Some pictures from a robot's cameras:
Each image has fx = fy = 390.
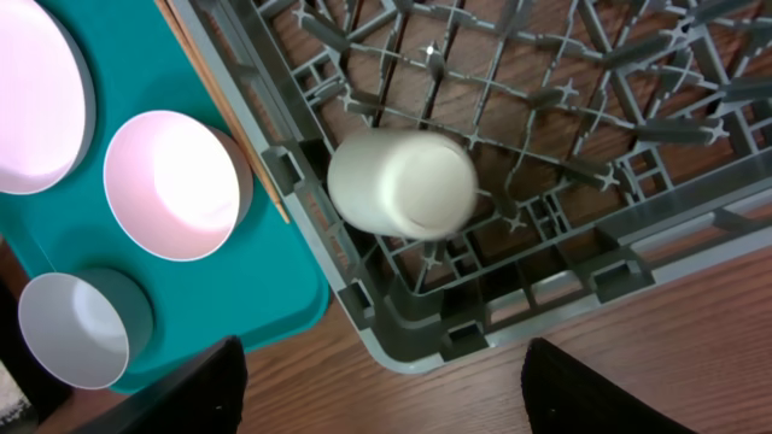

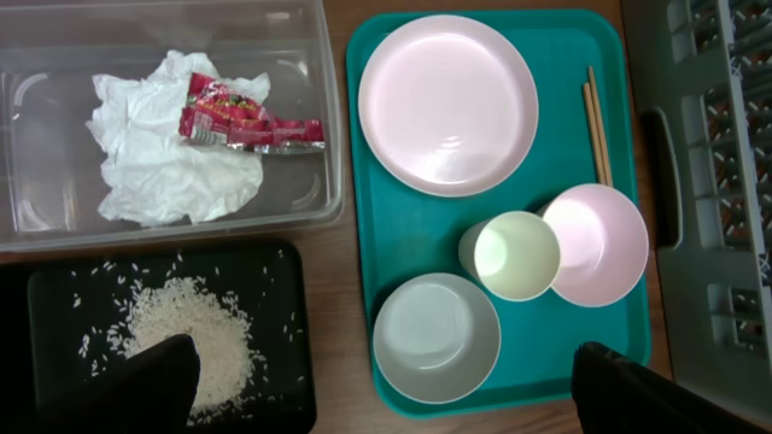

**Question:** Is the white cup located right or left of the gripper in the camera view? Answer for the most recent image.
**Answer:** Right

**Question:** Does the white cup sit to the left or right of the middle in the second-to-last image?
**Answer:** Left

